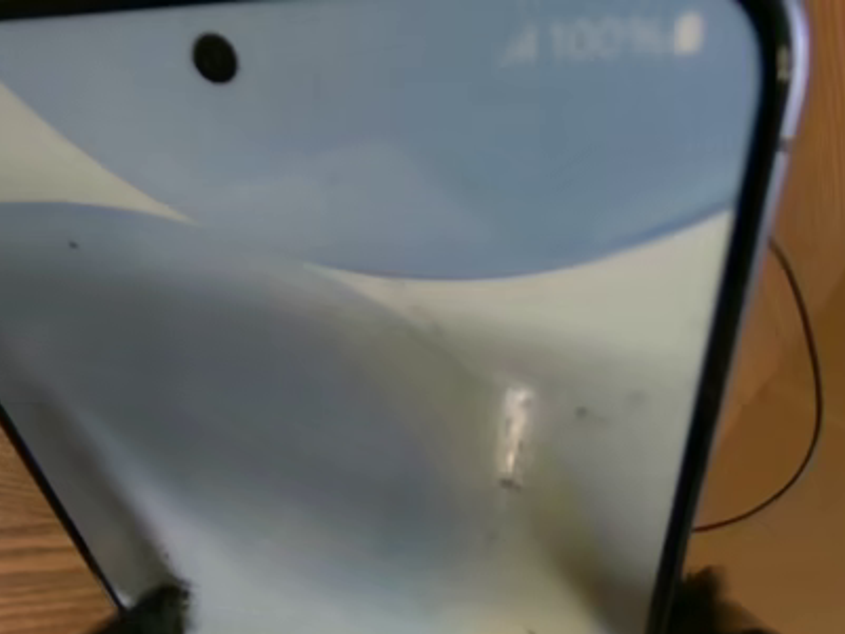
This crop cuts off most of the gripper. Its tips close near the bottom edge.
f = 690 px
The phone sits 6.2 centimetres from the camera.
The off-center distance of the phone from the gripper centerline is 0.6 centimetres left.
